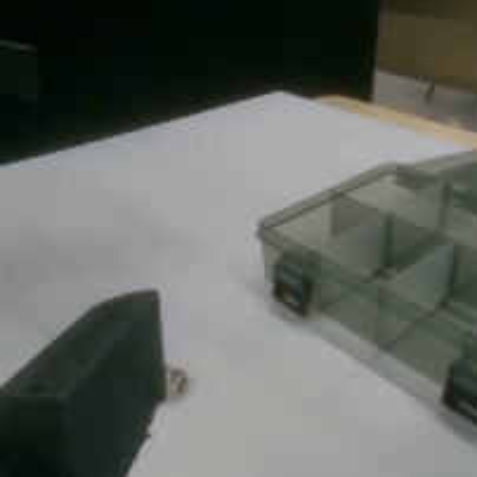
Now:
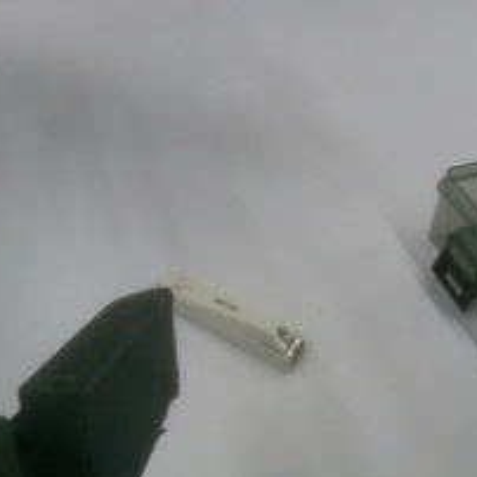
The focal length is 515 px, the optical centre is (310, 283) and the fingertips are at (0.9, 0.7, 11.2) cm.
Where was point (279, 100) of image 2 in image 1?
[121, 220]
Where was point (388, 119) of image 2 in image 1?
[214, 210]
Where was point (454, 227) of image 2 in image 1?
[275, 258]
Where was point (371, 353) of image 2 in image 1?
[243, 366]
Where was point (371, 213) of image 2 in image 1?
[217, 275]
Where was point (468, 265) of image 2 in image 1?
[293, 280]
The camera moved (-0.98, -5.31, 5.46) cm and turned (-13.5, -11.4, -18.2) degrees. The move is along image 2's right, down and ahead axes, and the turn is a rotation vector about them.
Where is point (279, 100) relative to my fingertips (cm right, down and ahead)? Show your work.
Same point in image 1: (121, 220)
Lens distortion: small
Corrected for the turn = (121, 220) rotated by (13.5, 11.4, 18.2) degrees = (269, 56)
Parallax in y = 56 - 100 = -44 px
Pixels from centre = 56 - 283 = -227 px
Depth = (focal length × move down - pixels from centre × move ahead) / parallax = (515 × (-5.31) - (-227) × 5.46) / (-44) = (-2734.65 - (-1239.42)) / (-44) = -1495.23 / (-44) = 34.0 cm
Right of the camera = (x - centre x) × depth / focal length = (279 - 310) × 34.0 / 515 = -2.0 cm
Down from the camera = (y - centre y) × depth / focal length = (100 - 283) × 34.0 / 515 = -12.1 cm
Offset = (right, down, depth) - fingertips = (-2.0, -12.1, 34.0) - (0.9, 0.7, 11.2) = (-2.9, -12.8, 22.8) cm
Is that point where the fingertips would close? no
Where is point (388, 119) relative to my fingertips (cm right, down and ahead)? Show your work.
Same point in image 1: (214, 210)
Lens distortion: small
Corrected for the turn = (214, 210) rotated by (13.5, 11.4, 18.2) degrees = (362, 71)
Parallax in y = 71 - 119 = -48 px
Pixels from centre = 71 - 283 = -212 px
Depth = (focal length × move down - pixels from centre × move ahead) / parallax = (515 × (-5.31) - (-212) × 5.46) / (-48) = (-2734.65 - (-1157.52)) / (-48) = -1577.13 / (-48) = 32.9 cm
Right of the camera = (x - centre x) × depth / focal length = (388 - 310) × 32.9 / 515 = 5.0 cm
Down from the camera = (y - centre y) × depth / focal length = (119 - 283) × 32.9 / 515 = -10.5 cm
Offset = (right, down, depth) - fingertips = (5.0, -10.5, 32.9) - (0.9, 0.7, 11.2) = (4.1, -11.2, 21.7) cm
Is that point where the fingertips would close? no
